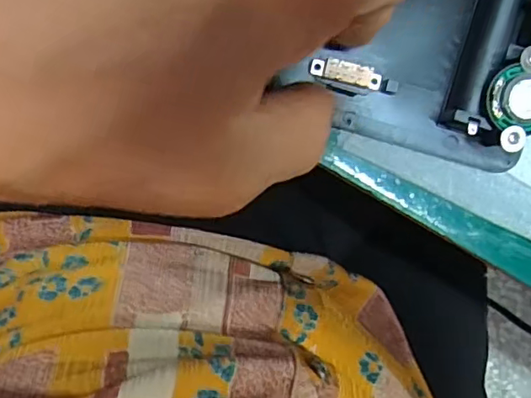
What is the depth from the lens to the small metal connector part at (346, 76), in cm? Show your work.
Edges: (309, 66), (382, 84)
Real span parallel to the image plane ≈ 2.5 cm
Span in the image = √((382 − 309)² + (84 − 66)²) = 75 px
Focal length ≈ 550 px
Distance = focal length × real span ÷ span in the image = 550 × 2.5 ÷ 75 = 18.3 cm
